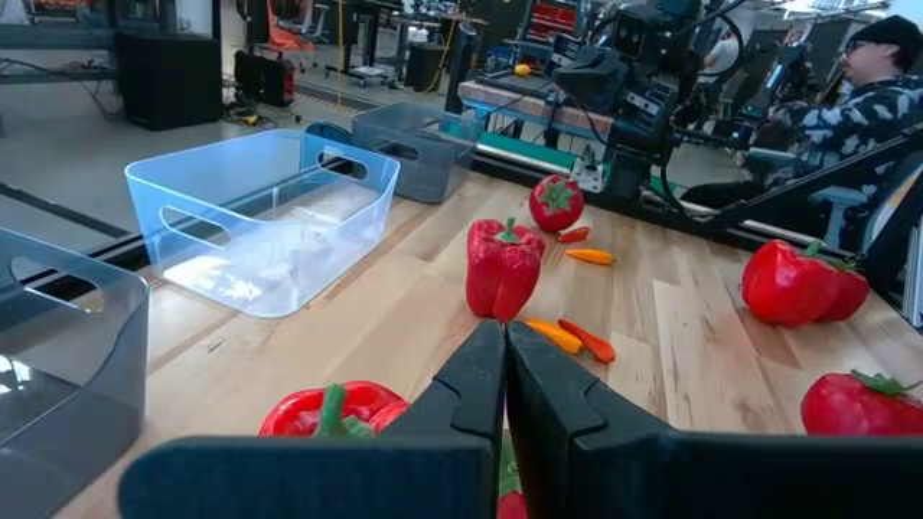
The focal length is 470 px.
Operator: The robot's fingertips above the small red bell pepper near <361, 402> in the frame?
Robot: yes
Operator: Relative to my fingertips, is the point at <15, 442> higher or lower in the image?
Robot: lower
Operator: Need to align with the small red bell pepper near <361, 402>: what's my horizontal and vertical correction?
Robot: left by 2.2 inches, down by 2.8 inches
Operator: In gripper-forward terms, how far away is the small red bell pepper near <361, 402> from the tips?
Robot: approximately 2.8 inches
